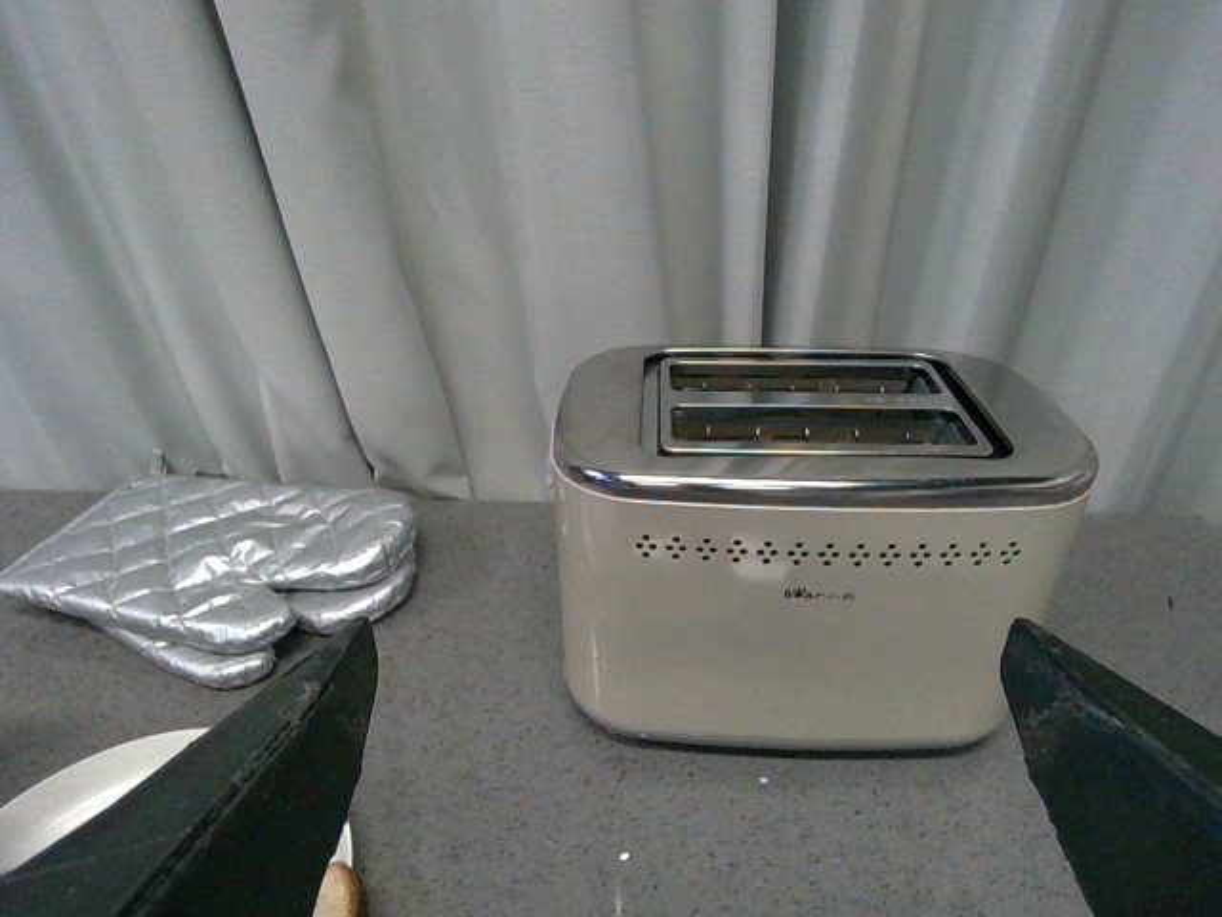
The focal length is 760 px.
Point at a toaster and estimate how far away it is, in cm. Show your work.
Location: (808, 539)
Opposite edges: (558, 544), (1066, 552)
Apparent span = sqrt((1066 - 558)**2 + (552 - 544)**2) = 508 px
True span ~ 22.9 cm
Depth = focal length * true span / apparent span = 760 * 22.9 / 508 = 34.3 cm
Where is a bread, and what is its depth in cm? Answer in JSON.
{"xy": [346, 887], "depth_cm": 31.7}
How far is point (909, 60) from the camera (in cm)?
47.4
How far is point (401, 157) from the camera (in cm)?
50.8
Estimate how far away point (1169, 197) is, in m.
0.495
